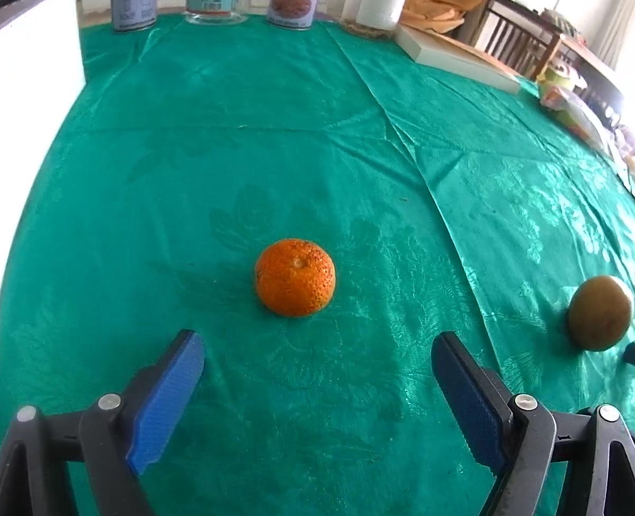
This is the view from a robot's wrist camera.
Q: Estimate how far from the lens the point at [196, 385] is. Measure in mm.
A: 110 mm
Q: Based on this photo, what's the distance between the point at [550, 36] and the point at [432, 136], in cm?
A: 211.3 cm
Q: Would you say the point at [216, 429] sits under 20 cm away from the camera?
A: yep
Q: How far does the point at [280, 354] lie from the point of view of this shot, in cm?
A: 12.4 cm
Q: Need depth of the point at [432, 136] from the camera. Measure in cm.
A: 24.4 cm
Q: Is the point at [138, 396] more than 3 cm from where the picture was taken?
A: yep
